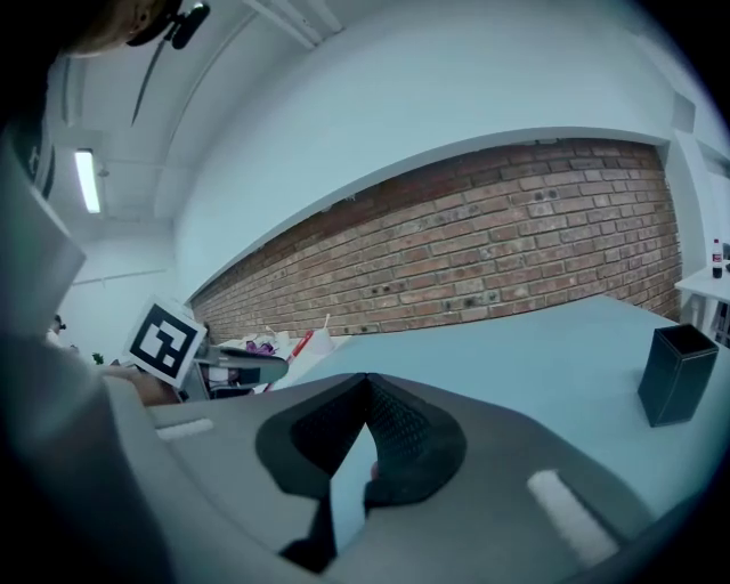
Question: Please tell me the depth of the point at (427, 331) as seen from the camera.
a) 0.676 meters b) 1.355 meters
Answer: a) 0.676 meters

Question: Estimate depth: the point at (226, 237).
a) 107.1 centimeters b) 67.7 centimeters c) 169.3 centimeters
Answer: a) 107.1 centimeters

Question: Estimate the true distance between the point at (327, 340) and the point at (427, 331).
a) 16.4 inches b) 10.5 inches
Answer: a) 16.4 inches

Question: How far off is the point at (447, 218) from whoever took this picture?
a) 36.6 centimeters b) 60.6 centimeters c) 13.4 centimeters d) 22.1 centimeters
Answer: b) 60.6 centimeters

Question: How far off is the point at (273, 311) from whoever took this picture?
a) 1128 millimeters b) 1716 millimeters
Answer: a) 1128 millimeters

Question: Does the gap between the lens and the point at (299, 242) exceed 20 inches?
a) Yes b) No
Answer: a) Yes

